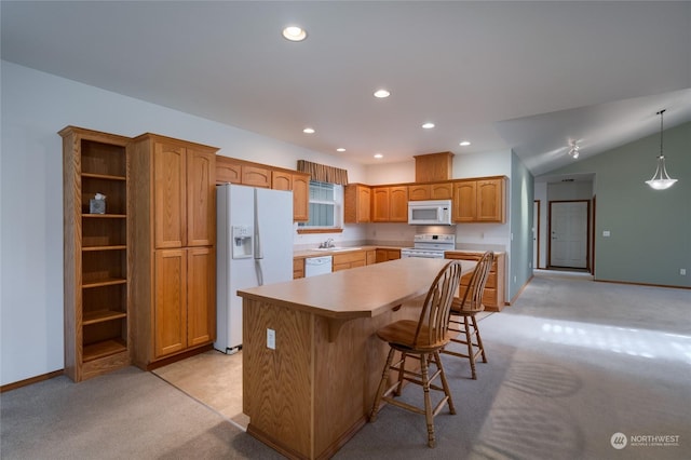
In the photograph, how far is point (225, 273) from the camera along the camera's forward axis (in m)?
3.24

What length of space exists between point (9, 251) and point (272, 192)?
86.2 inches

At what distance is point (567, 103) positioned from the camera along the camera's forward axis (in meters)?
3.26

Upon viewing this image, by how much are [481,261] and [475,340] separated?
1.28m

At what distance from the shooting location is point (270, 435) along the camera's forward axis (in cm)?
189

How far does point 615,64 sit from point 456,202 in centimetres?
301

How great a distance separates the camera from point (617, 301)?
5559 millimetres

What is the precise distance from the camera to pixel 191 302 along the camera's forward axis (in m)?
3.12

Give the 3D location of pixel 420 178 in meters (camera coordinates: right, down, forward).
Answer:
(1.36, -0.93, 5.86)

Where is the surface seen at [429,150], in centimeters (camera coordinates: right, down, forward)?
(141, -133, 543)

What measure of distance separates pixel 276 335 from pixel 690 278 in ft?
28.7

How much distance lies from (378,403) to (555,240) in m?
9.88

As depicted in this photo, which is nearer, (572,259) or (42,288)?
(42,288)

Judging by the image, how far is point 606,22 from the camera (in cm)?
199

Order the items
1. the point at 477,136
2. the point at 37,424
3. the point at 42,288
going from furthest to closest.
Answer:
the point at 477,136
the point at 42,288
the point at 37,424

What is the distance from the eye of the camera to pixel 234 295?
3.22m

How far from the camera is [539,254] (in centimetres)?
963

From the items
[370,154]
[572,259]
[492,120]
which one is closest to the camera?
[492,120]

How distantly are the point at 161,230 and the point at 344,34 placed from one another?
2.22m

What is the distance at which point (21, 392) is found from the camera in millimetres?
2461

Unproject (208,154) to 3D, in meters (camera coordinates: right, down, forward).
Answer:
(-1.39, -0.77, 3.29)

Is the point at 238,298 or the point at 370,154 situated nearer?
the point at 238,298

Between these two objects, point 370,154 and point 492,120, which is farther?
point 370,154
